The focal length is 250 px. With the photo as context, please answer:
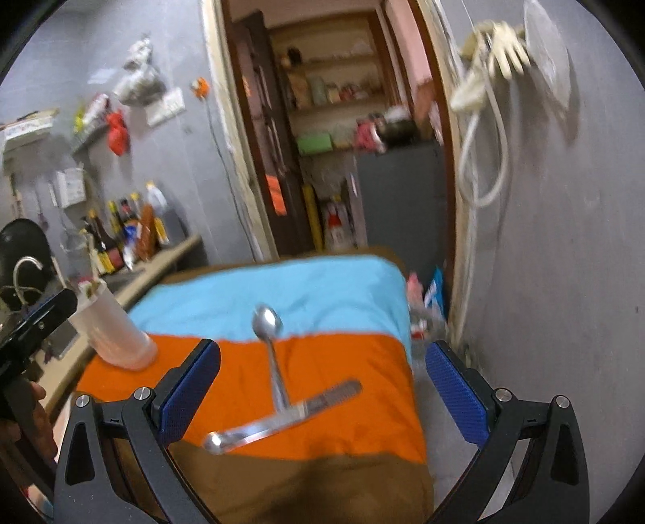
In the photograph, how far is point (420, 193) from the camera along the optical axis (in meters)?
1.062

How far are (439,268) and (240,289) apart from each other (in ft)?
3.742

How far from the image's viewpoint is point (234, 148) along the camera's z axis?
2.283ft

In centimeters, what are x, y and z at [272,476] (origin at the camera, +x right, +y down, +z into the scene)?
(-3.9, 16.8, 14.7)

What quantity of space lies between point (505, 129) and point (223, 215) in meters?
0.958

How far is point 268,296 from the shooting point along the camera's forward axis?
372mm

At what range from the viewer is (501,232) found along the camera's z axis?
67.8 cm

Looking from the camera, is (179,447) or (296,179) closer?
(179,447)

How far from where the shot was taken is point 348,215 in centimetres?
180.2

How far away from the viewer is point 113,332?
0.791 feet

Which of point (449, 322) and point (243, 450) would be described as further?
point (449, 322)

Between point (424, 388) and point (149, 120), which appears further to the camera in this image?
point (424, 388)

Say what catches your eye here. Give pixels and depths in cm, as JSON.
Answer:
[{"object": "holder", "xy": [113, 330], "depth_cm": 24.0}, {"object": "metal spoon", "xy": [270, 346], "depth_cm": 29.1}]

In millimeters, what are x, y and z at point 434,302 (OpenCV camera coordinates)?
(551, 157, 1098)

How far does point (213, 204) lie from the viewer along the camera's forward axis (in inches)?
30.89

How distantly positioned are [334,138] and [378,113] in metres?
0.436

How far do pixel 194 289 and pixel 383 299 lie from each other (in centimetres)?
33.1

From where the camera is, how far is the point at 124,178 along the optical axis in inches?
29.15
